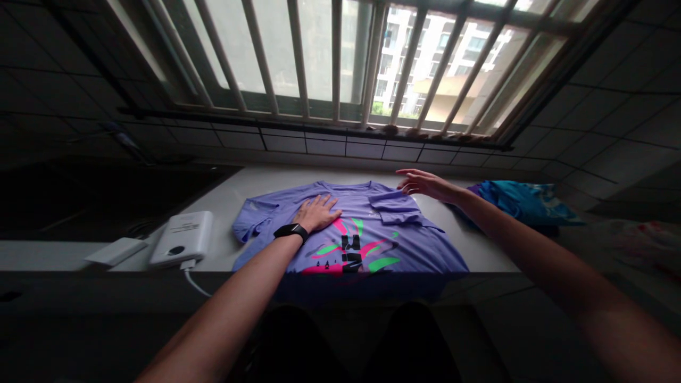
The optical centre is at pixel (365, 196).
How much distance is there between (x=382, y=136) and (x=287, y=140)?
1.143 ft

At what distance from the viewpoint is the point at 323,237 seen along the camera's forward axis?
38.0 cm

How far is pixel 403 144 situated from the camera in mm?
645

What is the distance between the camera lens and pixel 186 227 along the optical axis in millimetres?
330

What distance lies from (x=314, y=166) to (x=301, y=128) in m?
0.185

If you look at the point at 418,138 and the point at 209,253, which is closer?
the point at 209,253

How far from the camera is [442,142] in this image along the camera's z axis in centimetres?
64.0

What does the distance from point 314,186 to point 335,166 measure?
204 mm

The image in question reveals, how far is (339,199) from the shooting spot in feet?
1.655

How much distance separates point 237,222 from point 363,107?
0.570 m

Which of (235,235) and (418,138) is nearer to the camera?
(235,235)

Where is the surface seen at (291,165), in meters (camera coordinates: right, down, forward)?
(-0.296, -0.164, 0.667)

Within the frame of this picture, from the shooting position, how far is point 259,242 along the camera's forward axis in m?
0.344

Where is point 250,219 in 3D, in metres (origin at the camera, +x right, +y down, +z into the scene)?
(-0.263, 0.069, 0.380)

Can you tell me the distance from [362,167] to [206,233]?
0.566 m

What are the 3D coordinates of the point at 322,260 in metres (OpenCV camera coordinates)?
(-0.085, 0.166, 0.331)

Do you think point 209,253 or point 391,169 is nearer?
point 209,253

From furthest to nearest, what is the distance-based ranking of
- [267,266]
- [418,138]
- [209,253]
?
[418,138] > [209,253] > [267,266]

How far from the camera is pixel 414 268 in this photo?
33.6cm

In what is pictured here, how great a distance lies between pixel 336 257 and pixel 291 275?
0.288ft

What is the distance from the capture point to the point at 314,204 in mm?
460

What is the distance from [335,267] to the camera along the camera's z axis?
320 millimetres

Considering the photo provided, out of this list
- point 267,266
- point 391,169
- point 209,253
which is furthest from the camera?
point 391,169
